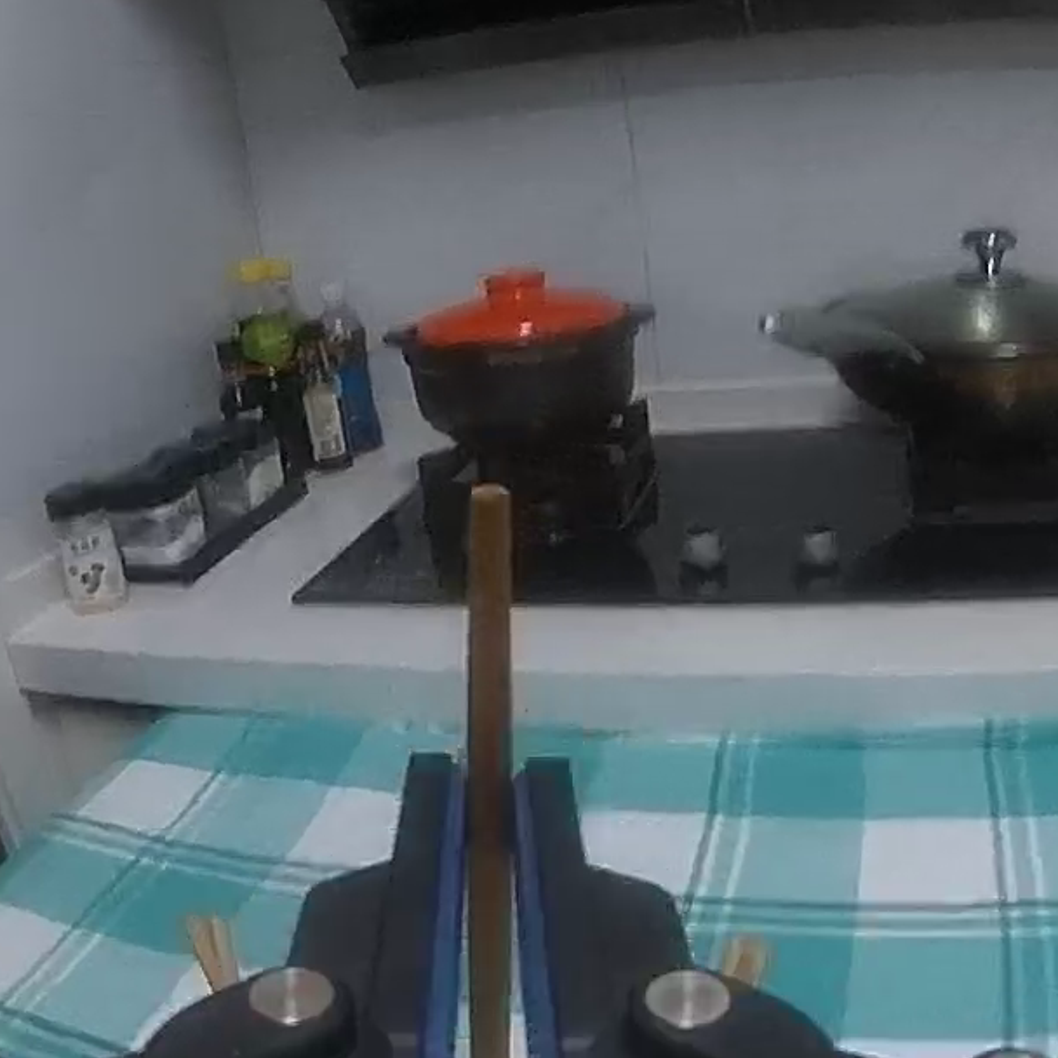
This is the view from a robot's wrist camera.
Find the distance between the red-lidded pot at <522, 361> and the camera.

90.4 cm

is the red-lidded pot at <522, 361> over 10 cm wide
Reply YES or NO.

YES

